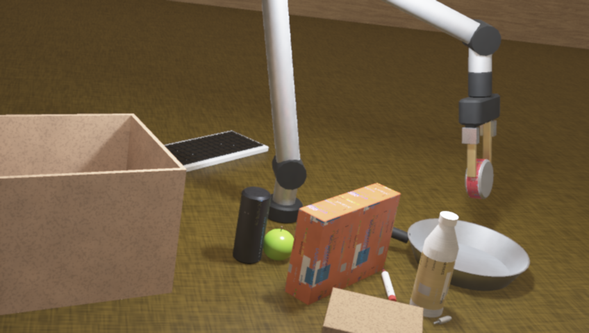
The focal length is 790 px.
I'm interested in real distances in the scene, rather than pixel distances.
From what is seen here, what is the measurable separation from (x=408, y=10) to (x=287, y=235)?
502 mm

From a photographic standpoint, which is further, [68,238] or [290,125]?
[290,125]

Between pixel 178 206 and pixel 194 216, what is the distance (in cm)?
34.3

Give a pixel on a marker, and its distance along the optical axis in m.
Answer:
(388, 286), 1.402 m

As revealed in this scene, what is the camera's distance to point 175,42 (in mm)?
2930

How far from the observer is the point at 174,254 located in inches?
49.71

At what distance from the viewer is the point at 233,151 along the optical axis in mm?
1901

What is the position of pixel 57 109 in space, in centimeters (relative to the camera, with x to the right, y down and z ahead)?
(-61.4, -14.8, 203.4)

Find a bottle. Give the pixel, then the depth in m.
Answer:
[436, 267], 1.314 m

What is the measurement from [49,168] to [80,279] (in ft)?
0.871

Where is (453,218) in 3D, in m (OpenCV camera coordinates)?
(0.264, 0.087, 1.301)

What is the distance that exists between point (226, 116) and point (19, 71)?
0.632 m

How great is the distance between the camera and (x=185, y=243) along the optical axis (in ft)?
4.784

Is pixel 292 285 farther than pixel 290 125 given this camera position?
No

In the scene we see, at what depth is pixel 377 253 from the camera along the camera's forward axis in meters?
1.444

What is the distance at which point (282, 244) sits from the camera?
4.670 ft

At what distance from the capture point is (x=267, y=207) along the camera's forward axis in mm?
1391

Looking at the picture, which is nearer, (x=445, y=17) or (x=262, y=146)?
(x=445, y=17)

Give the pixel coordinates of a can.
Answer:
[480,180]

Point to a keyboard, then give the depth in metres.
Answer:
(214, 150), 1.889 metres

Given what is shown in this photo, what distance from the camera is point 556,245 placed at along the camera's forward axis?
172.6cm
